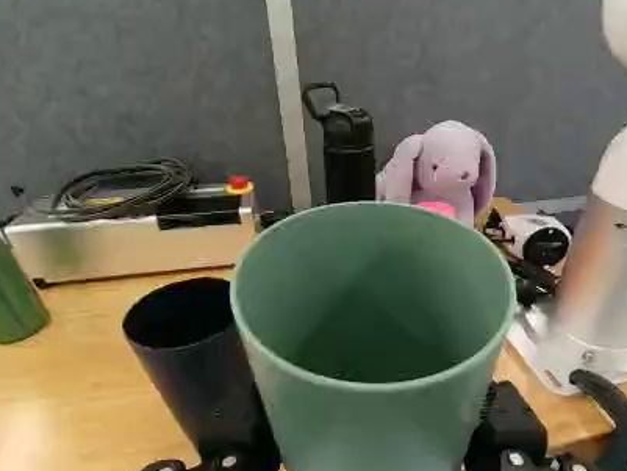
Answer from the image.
From the desk at x=35, y=437 to pixel x=588, y=402 it is 596 millimetres.
Looking at the desk at x=35, y=437 and pixel x=510, y=393, what sits nearer the lens is pixel x=510, y=393.
The nearer to the camera, of pixel x=588, y=402 and pixel x=388, y=241, is pixel x=388, y=241.
In this image, the depth of pixel x=352, y=266 is roughly 133 millimetres.
Seen from the camera, pixel x=143, y=172 lies at a depth of 741 millimetres.
